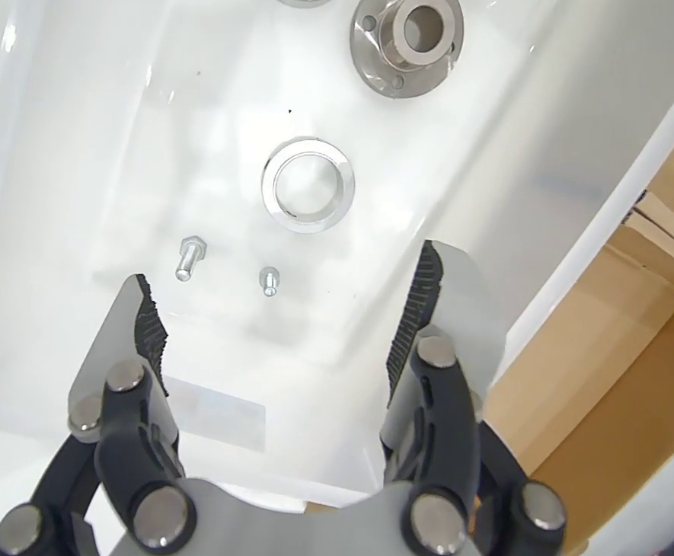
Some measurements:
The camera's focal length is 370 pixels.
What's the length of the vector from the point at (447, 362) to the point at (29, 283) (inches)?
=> 9.1 in
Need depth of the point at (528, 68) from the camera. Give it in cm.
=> 19.9 cm
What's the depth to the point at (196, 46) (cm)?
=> 16.4 cm
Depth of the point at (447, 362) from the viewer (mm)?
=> 86 mm
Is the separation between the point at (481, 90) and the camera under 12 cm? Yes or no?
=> no
